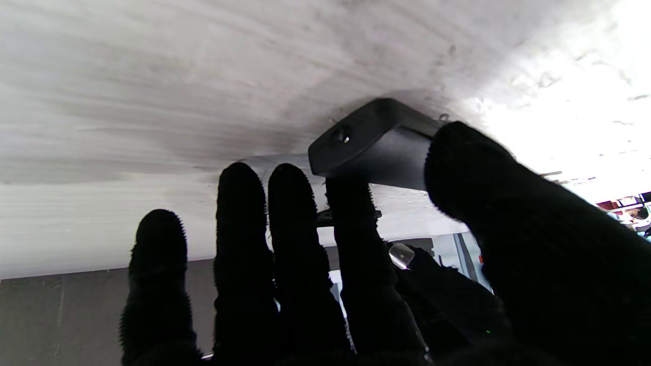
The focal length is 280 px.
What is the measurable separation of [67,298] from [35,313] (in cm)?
3.5

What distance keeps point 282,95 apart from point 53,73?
0.048 m

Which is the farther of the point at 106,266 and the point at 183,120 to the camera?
the point at 106,266

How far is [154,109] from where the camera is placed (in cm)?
7.1

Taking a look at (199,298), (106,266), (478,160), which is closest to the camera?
(478,160)

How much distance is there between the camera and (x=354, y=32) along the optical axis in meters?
0.059

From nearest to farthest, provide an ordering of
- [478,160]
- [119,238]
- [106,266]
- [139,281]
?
[478,160] < [139,281] < [119,238] < [106,266]

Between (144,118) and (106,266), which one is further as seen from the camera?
(106,266)

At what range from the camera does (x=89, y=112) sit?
0.068 metres

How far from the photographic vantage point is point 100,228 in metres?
0.168

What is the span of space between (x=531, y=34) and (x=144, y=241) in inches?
5.09

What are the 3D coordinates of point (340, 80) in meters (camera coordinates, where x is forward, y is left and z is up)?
(0.073, -0.004, 0.027)

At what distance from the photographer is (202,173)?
0.115m

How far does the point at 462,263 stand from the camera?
913 millimetres

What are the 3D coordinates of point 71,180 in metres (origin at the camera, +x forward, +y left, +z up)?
(0.101, 0.093, 0.001)

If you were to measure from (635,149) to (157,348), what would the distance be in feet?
0.983

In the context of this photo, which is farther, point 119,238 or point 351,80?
point 119,238

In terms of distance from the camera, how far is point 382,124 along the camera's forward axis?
80 mm

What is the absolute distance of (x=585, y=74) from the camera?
9.0 centimetres

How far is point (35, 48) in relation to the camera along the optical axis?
49 mm

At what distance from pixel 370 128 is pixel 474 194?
0.109ft

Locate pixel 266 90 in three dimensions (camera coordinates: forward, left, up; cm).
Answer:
(7.2, 1.5, 2.4)

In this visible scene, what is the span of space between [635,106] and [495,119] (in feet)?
0.231
